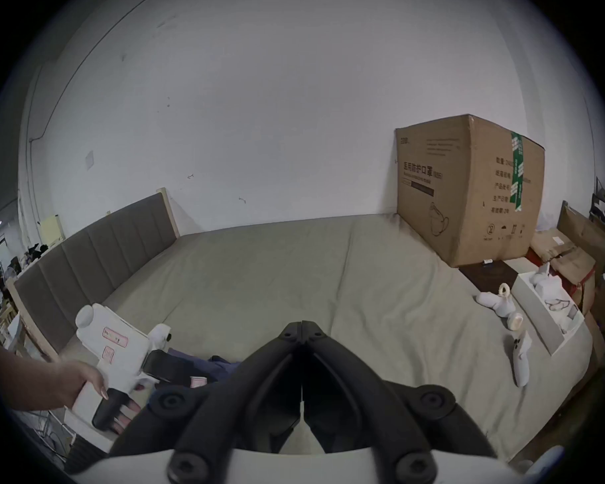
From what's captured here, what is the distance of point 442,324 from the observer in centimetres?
33.3

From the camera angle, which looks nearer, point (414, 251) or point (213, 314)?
point (213, 314)

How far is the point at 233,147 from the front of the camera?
3.170 feet

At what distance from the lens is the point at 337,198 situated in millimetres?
1057

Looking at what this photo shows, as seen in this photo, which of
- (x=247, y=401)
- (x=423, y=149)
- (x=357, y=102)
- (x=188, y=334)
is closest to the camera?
(x=247, y=401)

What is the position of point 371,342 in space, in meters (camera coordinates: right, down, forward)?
(0.145, 0.210, 0.340)

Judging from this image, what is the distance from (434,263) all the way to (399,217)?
0.467 meters

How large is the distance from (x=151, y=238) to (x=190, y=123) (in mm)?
768

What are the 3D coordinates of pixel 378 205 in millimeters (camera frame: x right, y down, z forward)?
(455, -217, 1051)

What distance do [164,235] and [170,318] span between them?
2.797 feet

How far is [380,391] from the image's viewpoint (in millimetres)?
45

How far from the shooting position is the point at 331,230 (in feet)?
2.975

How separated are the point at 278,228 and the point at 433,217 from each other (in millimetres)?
758

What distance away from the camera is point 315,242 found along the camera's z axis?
2.654 feet

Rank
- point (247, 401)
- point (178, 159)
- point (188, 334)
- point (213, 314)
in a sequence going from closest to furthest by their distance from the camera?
point (247, 401), point (188, 334), point (213, 314), point (178, 159)

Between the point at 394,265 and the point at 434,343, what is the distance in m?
0.309

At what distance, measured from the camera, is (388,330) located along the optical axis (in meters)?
0.358

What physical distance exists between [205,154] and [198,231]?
0.542m

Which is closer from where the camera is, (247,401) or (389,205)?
(247,401)

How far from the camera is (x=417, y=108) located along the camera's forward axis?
0.767 meters

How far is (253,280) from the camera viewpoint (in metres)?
0.600

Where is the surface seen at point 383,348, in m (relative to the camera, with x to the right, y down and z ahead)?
(0.166, 0.216, 0.321)
